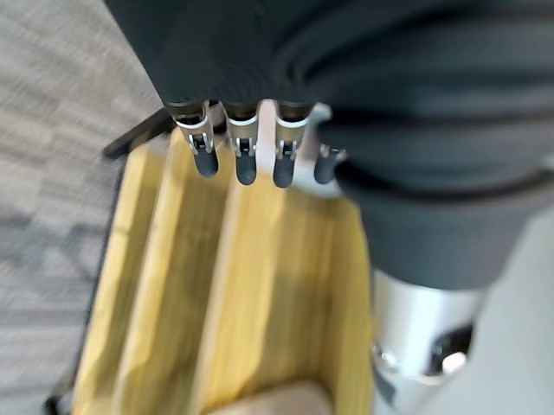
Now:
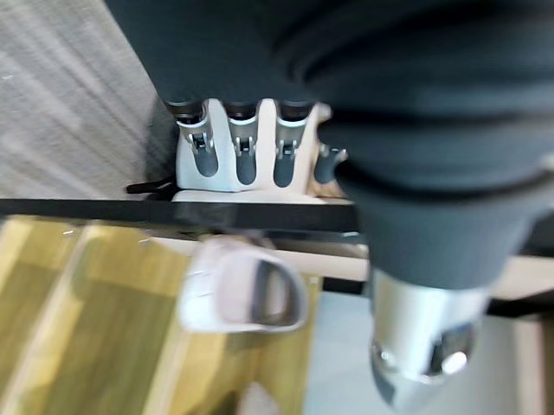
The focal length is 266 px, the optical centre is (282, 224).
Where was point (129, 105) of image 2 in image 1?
hidden
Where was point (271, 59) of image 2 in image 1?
on the gripper
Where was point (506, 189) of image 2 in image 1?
on the gripper
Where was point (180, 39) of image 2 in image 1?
on the gripper
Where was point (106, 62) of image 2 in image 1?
hidden
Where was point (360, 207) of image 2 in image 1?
on the gripper
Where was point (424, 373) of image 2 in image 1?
on the gripper
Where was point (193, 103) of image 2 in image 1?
on the gripper
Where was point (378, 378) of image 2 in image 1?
on the gripper
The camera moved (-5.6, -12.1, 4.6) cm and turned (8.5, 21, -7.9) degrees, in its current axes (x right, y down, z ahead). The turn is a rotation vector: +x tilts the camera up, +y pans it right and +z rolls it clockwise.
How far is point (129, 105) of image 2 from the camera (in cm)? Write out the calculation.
Match in image 1: hidden, so can't triangulate
Estimated depth ≈ 64.3 cm
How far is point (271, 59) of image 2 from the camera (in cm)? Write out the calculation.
Match in image 1: it moves with the camera, so can't triangulate
Estimated depth ≈ 6.2 cm
